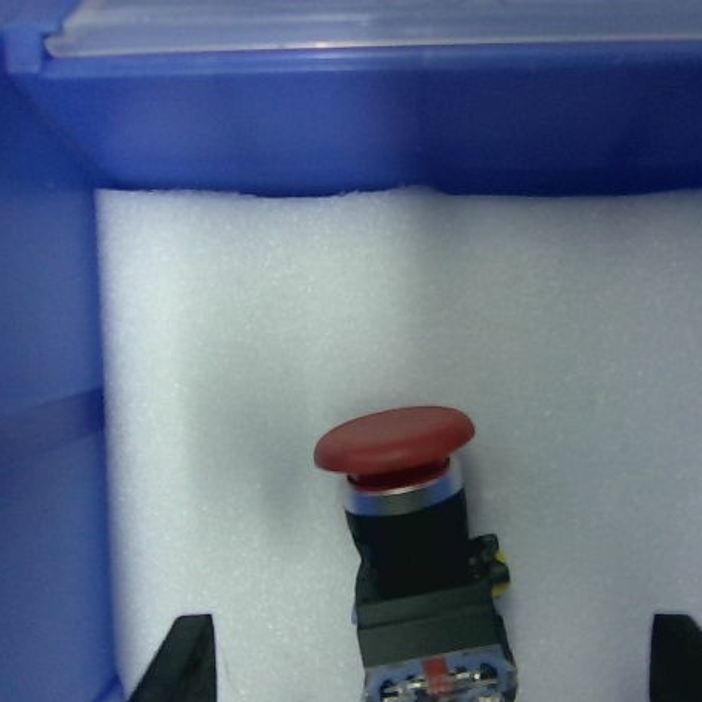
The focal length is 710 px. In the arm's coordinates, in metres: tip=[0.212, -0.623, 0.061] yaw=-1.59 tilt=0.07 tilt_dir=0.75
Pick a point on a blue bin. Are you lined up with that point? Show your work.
Blue bin: at (5, 130)
Spot straight below the gripper: (439, 622)
Gap right in the picture ≈ -0.089 m
Gap up in the picture ≈ 0.111 m
Picture right, in the arm's axes = (cos(yaw), sin(yaw)) = (cos(-1.59), sin(-1.59)) = (-0.019, -1.000)
Picture up, in the arm's axes = (-sin(yaw), cos(yaw)) = (1.000, -0.019)
Move = gap right · picture right + gap up · picture up = -0.089 · (-0.019, -1.000) + 0.111 · (1.000, -0.019) = (0.113, 0.087) m
Goal = tip + move = (0.212, -0.623) + (0.113, 0.087) = (0.325, -0.536) m
Length of the move = √(0.113² + 0.087²) = 0.143 m
Lined up (within 0.02 m)? 0.143 ≥ 0.02, so no
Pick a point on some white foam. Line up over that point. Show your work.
White foam: at (584, 324)
Spot straight below the gripper: (439, 622)
Gap right in the picture ≈ 0.039 m
Gap up in the picture ≈ 0.067 m
Picture right, in the arm's axes = (cos(yaw), sin(yaw)) = (cos(-1.59), sin(-1.59)) = (-0.019, -1.000)
Picture up, in the arm's axes = (-sin(yaw), cos(yaw)) = (1.000, -0.019)
Move = gap right · picture right + gap up · picture up = 0.039 · (-0.019, -1.000) + 0.067 · (1.000, -0.019) = (0.066, -0.040) m
Goal = tip + move = (0.212, -0.623) + (0.066, -0.040) = (0.278, -0.663) m
Length of the move = √(0.066² + (-0.040)²) = 0.077 m
Lined up already (within 0.02 m)? 0.077 ≥ 0.02, so no
